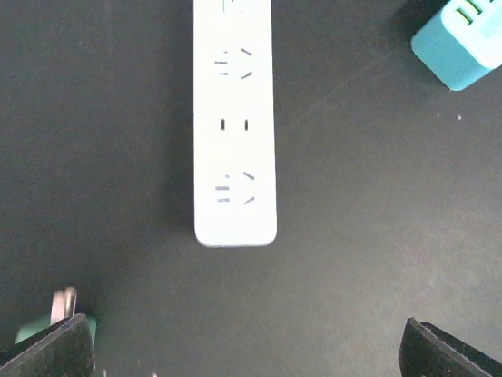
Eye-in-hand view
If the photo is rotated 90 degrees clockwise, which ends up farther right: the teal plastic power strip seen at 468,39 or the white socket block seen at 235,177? the teal plastic power strip
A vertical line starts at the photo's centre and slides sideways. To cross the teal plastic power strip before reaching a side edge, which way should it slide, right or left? right
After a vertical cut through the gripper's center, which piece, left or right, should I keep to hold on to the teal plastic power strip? right
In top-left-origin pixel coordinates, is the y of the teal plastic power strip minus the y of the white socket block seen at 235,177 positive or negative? negative
